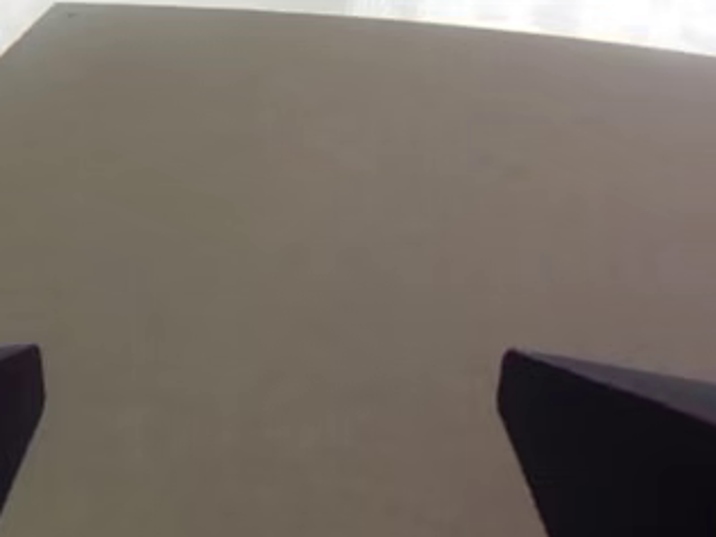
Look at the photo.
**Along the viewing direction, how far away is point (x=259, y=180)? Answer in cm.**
The camera is 37.6cm from point (x=259, y=180).

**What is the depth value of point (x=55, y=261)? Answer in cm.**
Roughly 31.6cm.

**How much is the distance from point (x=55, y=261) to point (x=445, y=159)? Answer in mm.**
They're about 202mm apart.

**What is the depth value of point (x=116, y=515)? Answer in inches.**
The depth is 8.8in.

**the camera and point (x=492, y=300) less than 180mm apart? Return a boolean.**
false

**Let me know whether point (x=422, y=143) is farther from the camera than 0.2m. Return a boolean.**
true

